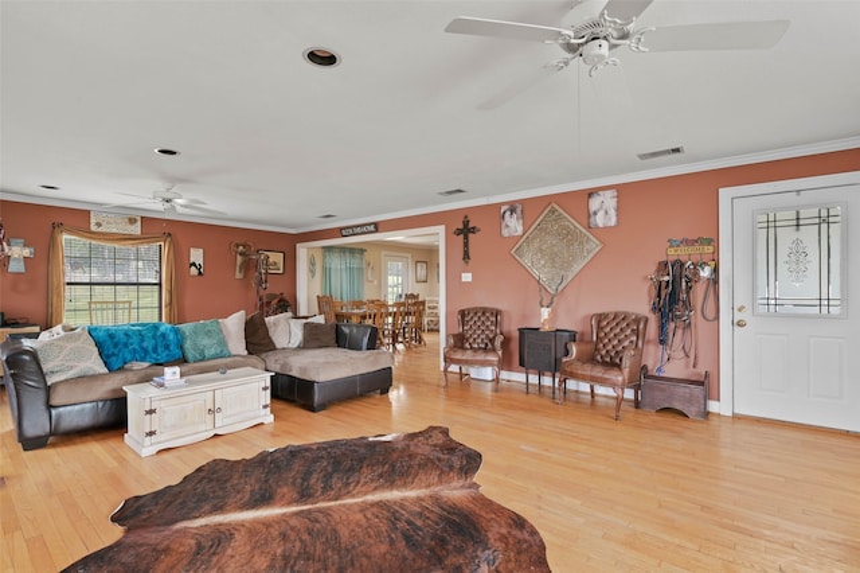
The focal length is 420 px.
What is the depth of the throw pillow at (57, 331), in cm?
379.6
